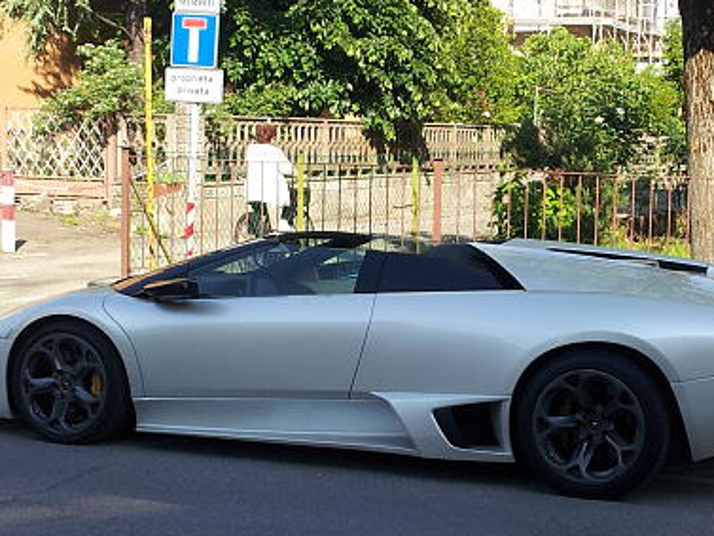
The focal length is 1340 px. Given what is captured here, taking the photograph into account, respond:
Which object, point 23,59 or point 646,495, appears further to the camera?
point 23,59

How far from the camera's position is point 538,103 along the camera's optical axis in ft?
56.0

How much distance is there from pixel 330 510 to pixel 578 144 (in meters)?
10.4

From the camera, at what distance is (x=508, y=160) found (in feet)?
54.2

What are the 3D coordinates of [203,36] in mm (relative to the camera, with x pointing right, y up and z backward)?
(-1203, 1820, -10706)

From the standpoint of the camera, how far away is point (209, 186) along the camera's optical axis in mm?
15079

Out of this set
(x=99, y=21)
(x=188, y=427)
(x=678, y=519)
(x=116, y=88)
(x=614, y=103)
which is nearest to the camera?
(x=678, y=519)

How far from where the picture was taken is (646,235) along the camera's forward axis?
10558 mm

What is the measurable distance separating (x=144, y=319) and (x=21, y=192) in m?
15.8

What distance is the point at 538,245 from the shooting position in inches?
303

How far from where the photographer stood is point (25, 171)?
22798 mm

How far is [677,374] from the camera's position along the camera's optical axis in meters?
6.05

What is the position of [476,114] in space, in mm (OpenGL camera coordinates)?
(2857, 3675, -32057)

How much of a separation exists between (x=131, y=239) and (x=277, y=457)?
23.2ft

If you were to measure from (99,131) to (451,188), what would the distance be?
10968 mm

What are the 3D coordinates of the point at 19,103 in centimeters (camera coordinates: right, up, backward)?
(-715, 351, -2920)

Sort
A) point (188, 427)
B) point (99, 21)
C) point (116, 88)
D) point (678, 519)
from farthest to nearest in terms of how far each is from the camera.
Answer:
point (99, 21) > point (116, 88) > point (188, 427) > point (678, 519)

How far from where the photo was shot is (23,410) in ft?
24.4

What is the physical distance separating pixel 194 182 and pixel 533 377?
5.38 metres

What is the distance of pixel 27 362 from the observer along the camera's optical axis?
24.4ft

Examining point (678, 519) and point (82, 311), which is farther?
point (82, 311)

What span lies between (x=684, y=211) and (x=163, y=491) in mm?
5761
